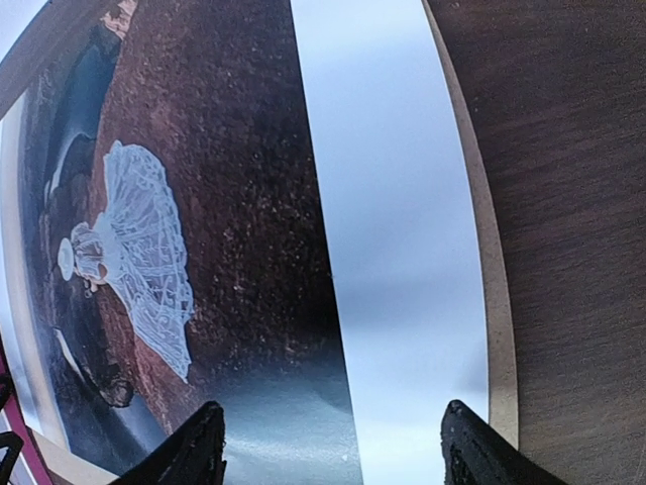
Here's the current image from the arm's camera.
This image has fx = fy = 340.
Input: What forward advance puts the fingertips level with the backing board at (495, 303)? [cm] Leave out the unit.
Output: 2.2
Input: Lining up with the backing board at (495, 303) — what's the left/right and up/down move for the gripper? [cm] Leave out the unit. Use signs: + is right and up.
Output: 5.3, 2.7
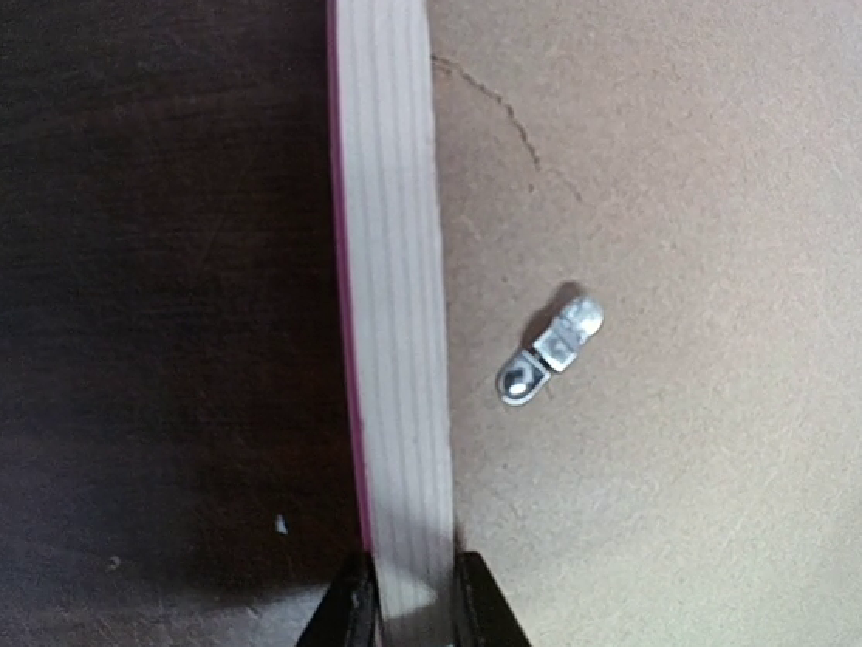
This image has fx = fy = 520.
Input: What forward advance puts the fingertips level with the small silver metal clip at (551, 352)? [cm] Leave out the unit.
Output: 2.4
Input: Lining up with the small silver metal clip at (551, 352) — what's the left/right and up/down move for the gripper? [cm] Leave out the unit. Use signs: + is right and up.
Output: 2.7, 3.8
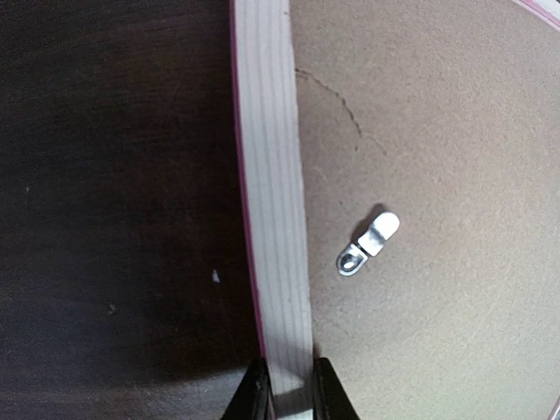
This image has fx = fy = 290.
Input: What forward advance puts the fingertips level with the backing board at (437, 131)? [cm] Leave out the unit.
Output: 4.3
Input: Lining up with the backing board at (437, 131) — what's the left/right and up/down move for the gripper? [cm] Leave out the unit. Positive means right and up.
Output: 5.7, 7.6
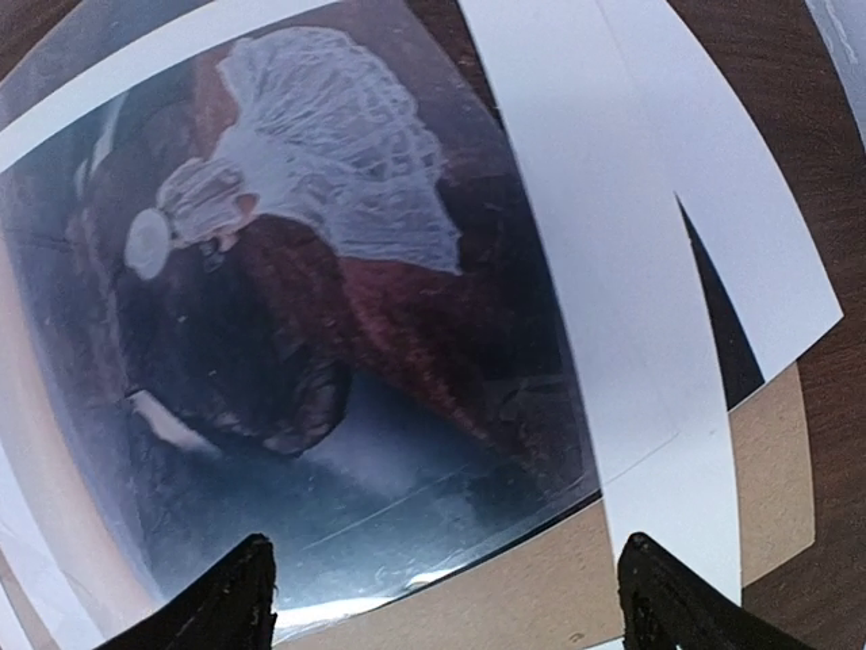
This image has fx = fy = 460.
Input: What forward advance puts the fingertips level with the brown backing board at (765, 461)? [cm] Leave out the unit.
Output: 4.2
